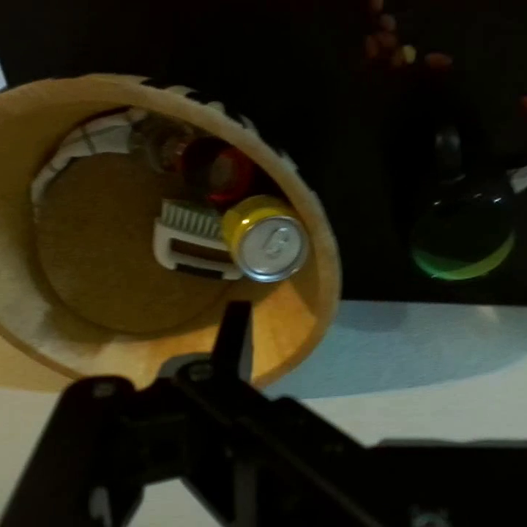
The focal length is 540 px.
[INFO] the can at (262, 225) measured width (cm): 5
[INFO] depth to the can at (262, 225) (cm): 37
